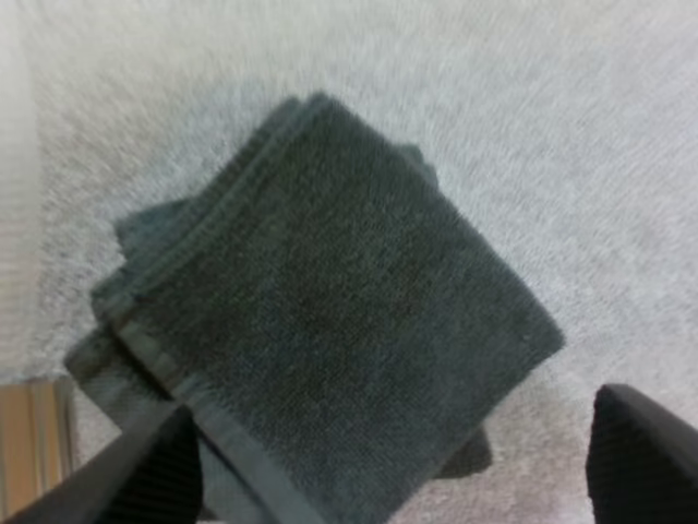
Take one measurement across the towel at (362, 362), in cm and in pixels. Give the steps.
Real size ≈ 14.1 cm
Endpoints: (204, 192), (449, 455)
Apparent size = sqrt((449 - 204)^2 + (455 - 192)^2) = 359 px
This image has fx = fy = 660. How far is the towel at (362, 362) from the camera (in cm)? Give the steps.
Depth = focal length * real size / apparent size = 660 * 14.1 / 359 = 25.9 cm
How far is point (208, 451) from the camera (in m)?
0.250
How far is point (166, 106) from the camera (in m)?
0.314
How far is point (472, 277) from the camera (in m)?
0.264
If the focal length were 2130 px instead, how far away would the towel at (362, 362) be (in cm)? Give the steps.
Depth = focal length * real size / apparent size = 2130 * 14.1 / 359 = 83.7 cm
